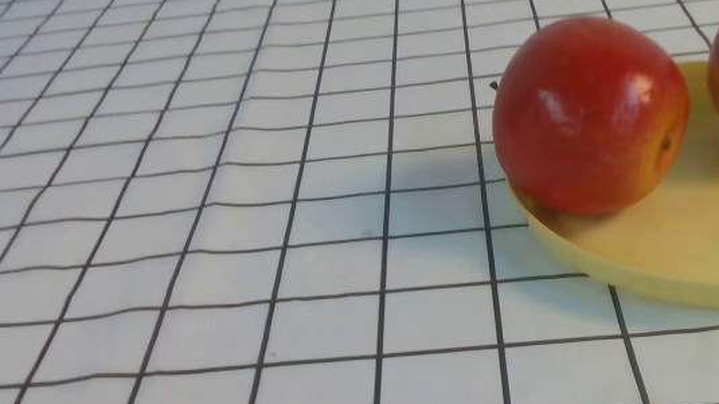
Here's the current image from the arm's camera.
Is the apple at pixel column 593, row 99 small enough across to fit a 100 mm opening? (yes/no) Yes.
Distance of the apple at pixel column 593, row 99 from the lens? I'd say 32.0 cm.
